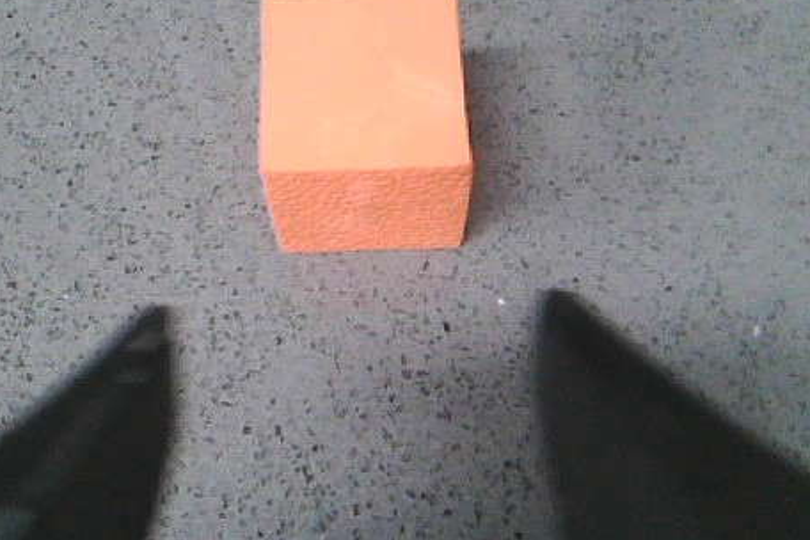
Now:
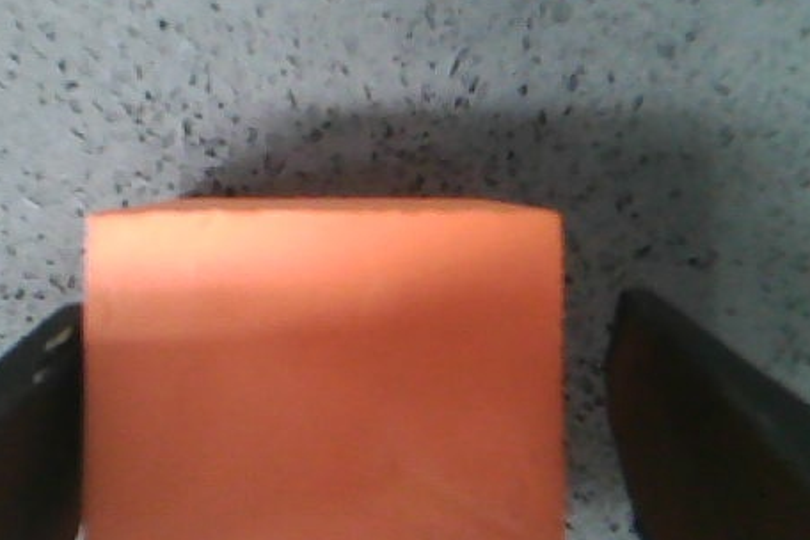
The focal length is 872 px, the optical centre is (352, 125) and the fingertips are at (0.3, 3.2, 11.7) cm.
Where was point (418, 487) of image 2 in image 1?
[401, 79]
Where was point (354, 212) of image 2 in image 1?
out of view
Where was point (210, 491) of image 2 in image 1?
[315, 86]
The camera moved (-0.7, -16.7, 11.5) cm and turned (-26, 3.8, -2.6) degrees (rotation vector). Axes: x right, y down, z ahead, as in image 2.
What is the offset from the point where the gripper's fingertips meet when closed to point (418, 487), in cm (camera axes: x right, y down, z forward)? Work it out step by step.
Match in image 1: (401, 79)
Lens distortion: small
Corrected for the turn = (401, 79) rotated by (26, -3.8, 2.6) degrees = (357, -357)
Shift in y = -357 - 487 = -844 px
Pixels from centre = -357 - 125 = -482 px
Depth = (focal length × move down - pixels from centre × move ahead) / shift = (872 × (-16.7) - (-482) × 11.5) / (-844) = (-14562.4 - (-5543)) / (-844) = -9019.4 / (-844) = 10.7 cm
Right of the camera = (x - centre x) × depth / focal length = (418 - 352) × 10.7 / 872 = 0.8 cm
Down from the camera = (y - centre y) × depth / focal length = (487 - 125) × 10.7 / 872 = 4.4 cm
Offset = (right, down, depth) - fingertips = (0.8, 4.4, 10.7) - (0.3, 3.2, 11.7) = (0.5, 1.2, -1.0) cm
Is that point where the fingertips would close? yes
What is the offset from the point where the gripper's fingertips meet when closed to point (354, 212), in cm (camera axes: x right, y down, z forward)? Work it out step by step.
Match in image 1: out of view, so can't triangulate
Depth ≈ 11.0 cm
Right of the camera = (x - centre x) × depth / focal length = (354 - 352) × 11.0 / 872 = 0.0 cm
Down from the camera = (y - centre y) × depth / focal length = (212 - 125) × 11.0 / 872 = 1.1 cm
Offset = (right, down, depth) - fingertips = (0.0, 1.1, 11.0) - (0.3, 3.2, 11.7) = (-0.3, -2.1, -0.7) cm
Is that point where the fingertips would close? no
